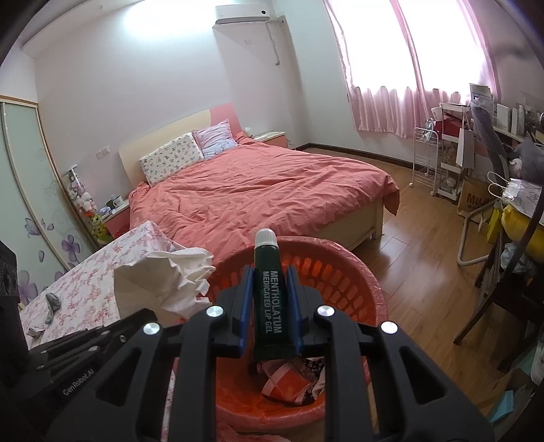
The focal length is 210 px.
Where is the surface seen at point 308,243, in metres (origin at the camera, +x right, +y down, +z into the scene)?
(0.057, 0.033, 0.314)

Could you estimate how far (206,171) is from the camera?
1.802 m

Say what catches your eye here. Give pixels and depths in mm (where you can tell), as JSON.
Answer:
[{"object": "dark green lip gel tube", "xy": [270, 299], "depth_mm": 104}, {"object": "grey sock", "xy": [52, 303]}, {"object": "scrap", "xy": [34, 330]}]

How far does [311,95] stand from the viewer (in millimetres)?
2606

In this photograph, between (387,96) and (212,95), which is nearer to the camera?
(387,96)

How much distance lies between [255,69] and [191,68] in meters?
0.907

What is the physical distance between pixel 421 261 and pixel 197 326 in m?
1.339

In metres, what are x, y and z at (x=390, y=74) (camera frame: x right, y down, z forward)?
(1.235, -1.522, 1.478)

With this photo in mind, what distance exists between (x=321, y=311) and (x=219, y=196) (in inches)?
48.74

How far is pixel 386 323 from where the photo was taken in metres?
0.068

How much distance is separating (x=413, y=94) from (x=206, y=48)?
2.472m

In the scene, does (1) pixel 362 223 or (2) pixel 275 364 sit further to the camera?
(1) pixel 362 223

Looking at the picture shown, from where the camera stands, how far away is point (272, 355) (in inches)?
3.37

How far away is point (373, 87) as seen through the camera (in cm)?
175.9

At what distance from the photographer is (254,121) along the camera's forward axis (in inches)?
104.41

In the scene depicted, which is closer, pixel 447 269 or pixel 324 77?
pixel 447 269

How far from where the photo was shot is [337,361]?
0.053 m

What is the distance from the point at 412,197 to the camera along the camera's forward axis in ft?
4.982
